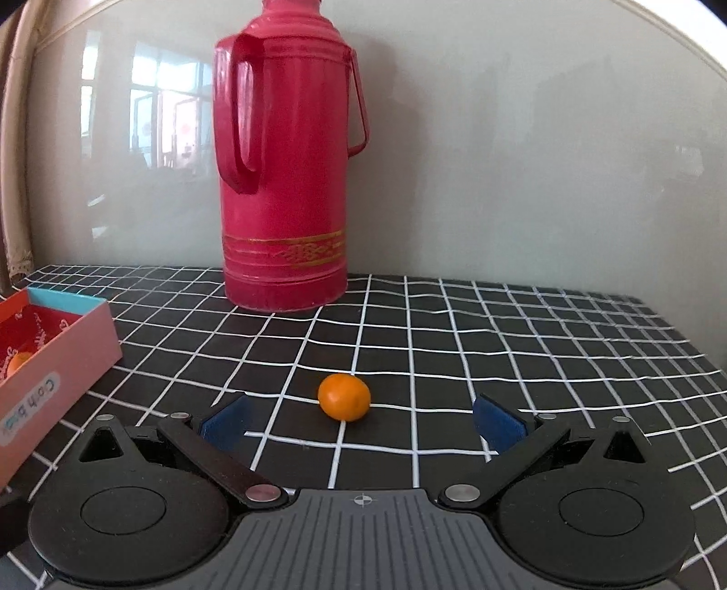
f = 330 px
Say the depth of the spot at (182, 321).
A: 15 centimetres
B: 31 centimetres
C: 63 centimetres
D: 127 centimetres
B: 31 centimetres
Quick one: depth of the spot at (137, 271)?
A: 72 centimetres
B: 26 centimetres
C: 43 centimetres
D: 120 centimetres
C: 43 centimetres
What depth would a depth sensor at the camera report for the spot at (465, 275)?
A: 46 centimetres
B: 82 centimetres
A: 46 centimetres
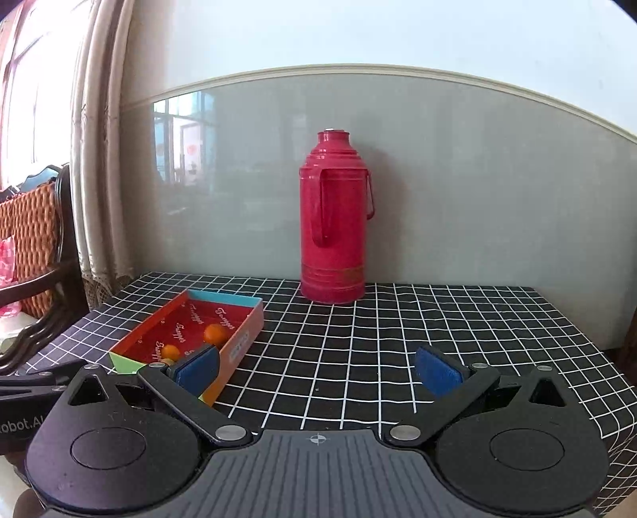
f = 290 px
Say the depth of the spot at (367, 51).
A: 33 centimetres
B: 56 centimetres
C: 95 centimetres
B: 56 centimetres
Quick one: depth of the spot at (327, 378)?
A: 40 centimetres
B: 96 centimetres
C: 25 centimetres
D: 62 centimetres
A: 40 centimetres
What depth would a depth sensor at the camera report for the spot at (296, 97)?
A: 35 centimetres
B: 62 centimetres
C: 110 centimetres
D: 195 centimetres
B: 62 centimetres
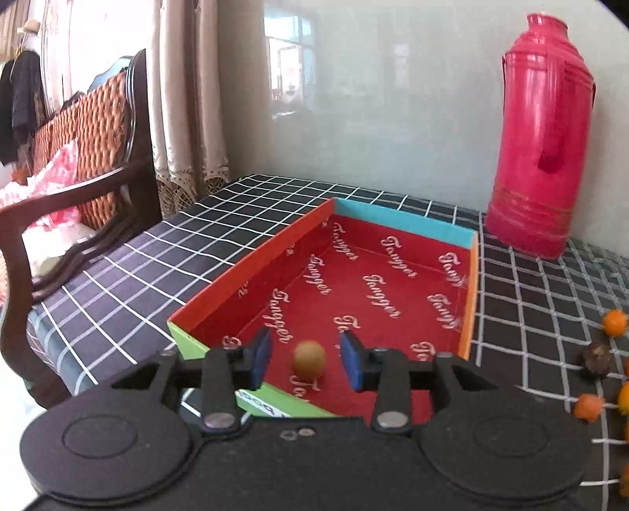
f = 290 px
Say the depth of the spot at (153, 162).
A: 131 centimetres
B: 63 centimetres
B: 63 centimetres
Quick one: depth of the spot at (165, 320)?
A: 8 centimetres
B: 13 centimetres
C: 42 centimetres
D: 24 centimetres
D: 24 centimetres
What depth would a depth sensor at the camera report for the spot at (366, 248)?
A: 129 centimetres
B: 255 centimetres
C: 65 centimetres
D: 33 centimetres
D: 33 centimetres
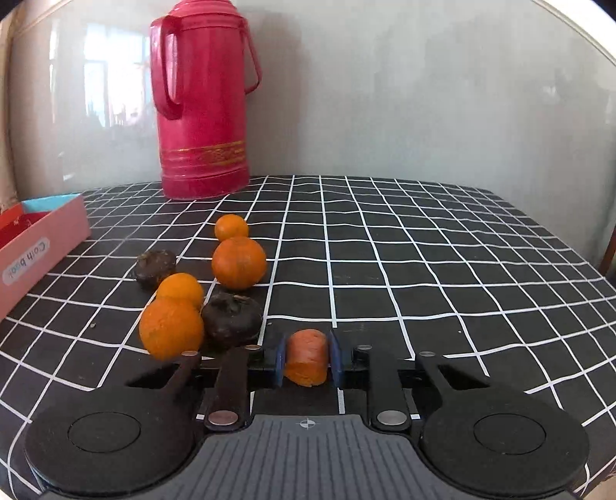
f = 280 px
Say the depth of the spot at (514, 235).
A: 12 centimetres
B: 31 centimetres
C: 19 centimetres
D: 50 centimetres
B: 31 centimetres
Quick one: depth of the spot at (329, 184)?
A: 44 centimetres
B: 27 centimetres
A: 44 centimetres
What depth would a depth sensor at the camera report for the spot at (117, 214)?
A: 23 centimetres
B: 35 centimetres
B: 35 centimetres
